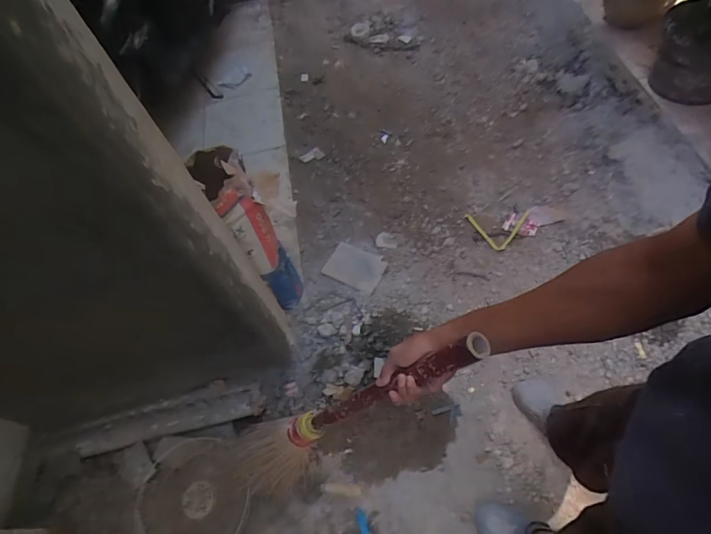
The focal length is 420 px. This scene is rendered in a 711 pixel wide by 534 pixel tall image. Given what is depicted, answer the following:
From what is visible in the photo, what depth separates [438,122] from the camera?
2.227 metres

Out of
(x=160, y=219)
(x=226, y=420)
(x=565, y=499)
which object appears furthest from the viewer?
(x=226, y=420)

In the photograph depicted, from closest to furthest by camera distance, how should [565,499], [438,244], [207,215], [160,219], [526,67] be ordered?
[160,219] < [207,215] < [565,499] < [438,244] < [526,67]

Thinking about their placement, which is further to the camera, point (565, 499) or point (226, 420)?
point (226, 420)

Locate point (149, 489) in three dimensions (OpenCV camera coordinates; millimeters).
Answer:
(-709, 763, 1457)

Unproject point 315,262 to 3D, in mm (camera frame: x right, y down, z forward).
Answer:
(-173, -19, 1841)

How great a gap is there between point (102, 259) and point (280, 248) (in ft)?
2.249

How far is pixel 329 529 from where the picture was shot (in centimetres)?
130.2

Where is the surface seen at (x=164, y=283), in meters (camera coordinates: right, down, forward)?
(-0.466, 0.039, 1.037)

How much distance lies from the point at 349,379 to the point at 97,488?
998 millimetres

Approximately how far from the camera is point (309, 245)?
189.4 cm

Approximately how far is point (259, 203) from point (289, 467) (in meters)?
0.836

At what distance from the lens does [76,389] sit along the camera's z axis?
4.720 feet

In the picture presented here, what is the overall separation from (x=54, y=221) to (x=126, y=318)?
1.299ft

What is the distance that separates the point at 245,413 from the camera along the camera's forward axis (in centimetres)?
153.6

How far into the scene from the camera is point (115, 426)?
1622mm

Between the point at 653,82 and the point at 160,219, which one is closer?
the point at 160,219

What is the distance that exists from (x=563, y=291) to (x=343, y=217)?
60.63 inches

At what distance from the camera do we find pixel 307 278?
1.785 m

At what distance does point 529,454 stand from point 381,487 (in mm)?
473

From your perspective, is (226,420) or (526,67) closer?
(226,420)

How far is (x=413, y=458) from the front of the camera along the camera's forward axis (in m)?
1.365

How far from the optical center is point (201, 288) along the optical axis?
1076 millimetres
